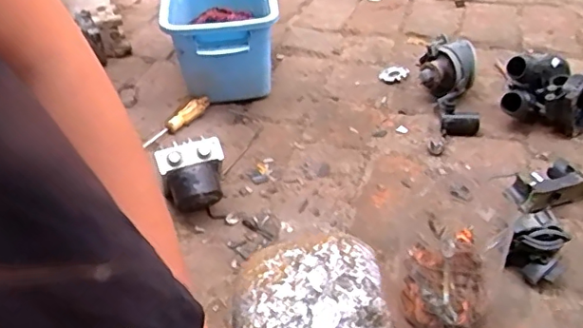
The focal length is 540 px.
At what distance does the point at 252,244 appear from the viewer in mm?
716

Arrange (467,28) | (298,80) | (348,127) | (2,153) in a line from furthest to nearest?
(467,28)
(298,80)
(348,127)
(2,153)

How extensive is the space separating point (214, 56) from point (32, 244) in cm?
72.9

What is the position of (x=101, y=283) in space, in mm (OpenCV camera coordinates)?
(-80, 50, 227)

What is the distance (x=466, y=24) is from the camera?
1.188 metres

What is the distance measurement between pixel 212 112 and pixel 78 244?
74.7cm

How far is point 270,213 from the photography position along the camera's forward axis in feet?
2.476

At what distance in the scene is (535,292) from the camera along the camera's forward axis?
612 mm

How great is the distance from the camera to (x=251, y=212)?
75.9 cm

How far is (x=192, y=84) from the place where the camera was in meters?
0.942

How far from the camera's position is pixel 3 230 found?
20.0 cm

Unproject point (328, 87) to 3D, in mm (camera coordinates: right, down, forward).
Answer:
(69, -142, 1012)

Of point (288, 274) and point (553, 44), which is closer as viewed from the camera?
point (288, 274)

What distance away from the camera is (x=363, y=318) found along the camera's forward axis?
0.134m

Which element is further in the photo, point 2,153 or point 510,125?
point 510,125

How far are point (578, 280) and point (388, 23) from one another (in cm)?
74.6

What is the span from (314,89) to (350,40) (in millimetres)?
214

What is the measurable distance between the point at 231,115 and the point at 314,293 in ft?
2.717

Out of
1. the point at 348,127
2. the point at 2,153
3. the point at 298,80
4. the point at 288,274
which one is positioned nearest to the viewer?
the point at 288,274

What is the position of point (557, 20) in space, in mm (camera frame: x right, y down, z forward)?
(575, -310, 1164)

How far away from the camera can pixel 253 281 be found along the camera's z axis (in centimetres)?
14.8

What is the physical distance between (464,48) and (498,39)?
0.230 metres
